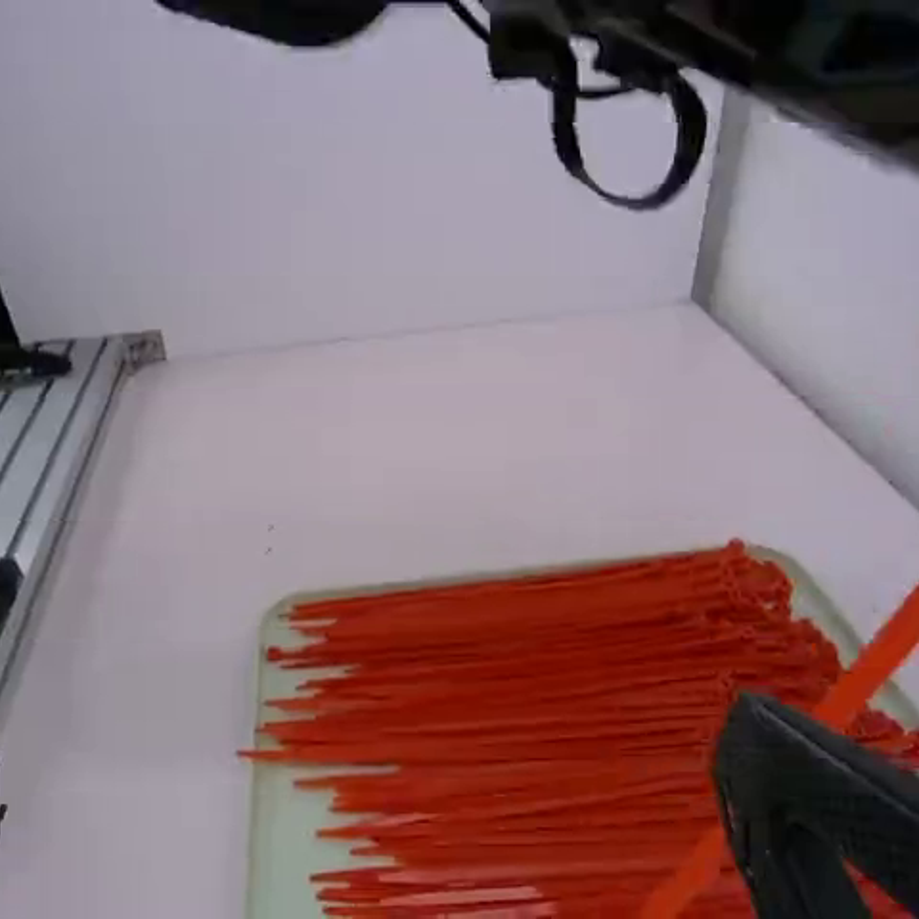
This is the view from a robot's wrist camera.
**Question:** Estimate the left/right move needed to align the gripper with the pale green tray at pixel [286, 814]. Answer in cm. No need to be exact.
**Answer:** 4 to the left

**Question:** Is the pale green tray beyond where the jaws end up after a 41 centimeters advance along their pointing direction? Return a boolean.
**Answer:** False

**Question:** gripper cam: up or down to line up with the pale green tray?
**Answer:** down

